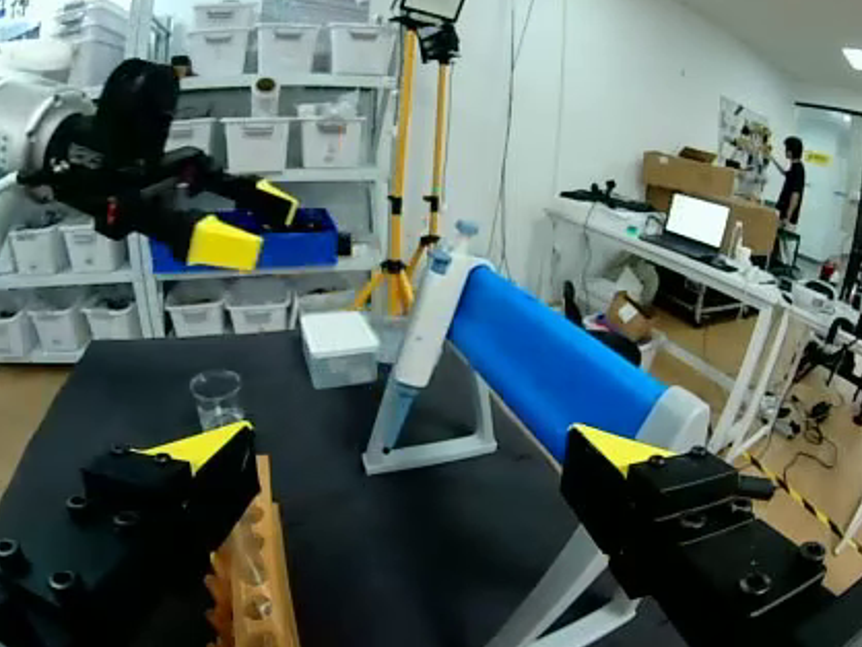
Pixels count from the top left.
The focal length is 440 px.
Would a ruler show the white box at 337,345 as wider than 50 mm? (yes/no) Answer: Yes
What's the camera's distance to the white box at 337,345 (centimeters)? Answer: Approx. 63 cm
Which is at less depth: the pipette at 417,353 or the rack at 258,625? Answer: The rack
